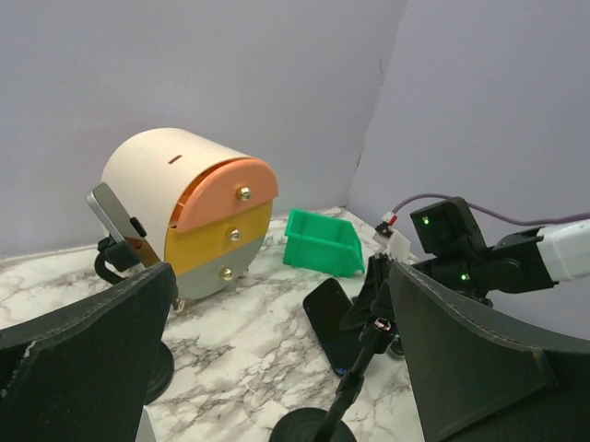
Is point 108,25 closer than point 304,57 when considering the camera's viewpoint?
Yes

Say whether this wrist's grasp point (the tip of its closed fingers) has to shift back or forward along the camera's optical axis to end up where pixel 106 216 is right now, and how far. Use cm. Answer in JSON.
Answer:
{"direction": "forward", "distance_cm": 17.6}

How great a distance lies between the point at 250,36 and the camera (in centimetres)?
68.2

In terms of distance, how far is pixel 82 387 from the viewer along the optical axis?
86 mm

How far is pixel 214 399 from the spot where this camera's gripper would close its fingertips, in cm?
38.9

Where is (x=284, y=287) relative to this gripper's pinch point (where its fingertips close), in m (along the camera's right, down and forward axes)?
(-0.020, 0.101, 0.548)

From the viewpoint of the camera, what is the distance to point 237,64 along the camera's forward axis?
0.694m

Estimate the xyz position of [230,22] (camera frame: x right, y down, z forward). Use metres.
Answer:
(-0.121, -0.368, 0.648)

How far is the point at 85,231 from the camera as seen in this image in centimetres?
67.6

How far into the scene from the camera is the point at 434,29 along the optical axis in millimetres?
825

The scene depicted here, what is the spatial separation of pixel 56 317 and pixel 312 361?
506 millimetres

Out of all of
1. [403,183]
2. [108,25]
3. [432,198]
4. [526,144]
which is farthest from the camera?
[403,183]

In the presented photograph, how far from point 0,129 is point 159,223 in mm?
294

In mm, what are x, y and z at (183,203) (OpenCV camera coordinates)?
(-149, -28, 472)

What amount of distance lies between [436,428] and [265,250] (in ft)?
2.308

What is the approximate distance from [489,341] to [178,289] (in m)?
0.511

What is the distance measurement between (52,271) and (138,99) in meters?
0.327

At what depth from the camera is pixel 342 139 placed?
3.198 ft

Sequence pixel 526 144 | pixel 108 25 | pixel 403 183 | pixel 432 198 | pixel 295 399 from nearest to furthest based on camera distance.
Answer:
1. pixel 295 399
2. pixel 108 25
3. pixel 526 144
4. pixel 432 198
5. pixel 403 183

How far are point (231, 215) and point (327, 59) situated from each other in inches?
18.85

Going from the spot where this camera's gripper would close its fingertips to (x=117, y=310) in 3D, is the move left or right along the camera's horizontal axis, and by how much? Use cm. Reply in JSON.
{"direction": "left", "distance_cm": 4.5}

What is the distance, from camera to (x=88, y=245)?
686 mm

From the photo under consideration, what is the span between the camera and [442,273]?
47.7 cm

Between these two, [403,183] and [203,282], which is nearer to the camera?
[203,282]

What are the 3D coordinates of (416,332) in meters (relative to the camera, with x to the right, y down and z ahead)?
(0.038, 0.035, 0.117)

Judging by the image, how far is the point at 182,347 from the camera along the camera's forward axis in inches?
20.60
